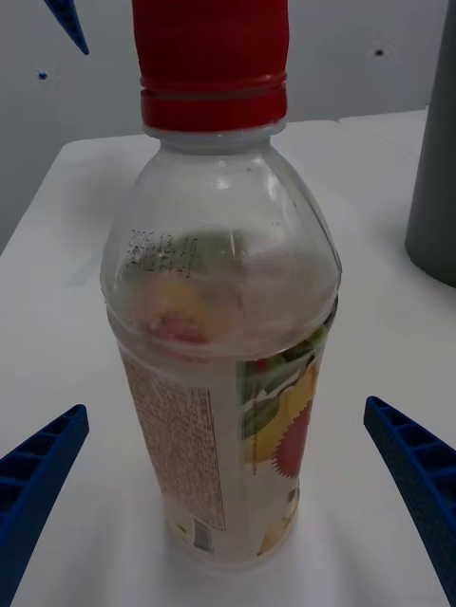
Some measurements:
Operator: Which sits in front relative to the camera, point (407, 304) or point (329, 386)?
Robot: point (329, 386)
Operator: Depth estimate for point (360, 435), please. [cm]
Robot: 22.7
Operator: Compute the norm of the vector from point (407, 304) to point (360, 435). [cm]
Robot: 14.8
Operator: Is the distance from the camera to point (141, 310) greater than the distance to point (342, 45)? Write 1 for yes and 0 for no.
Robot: 0
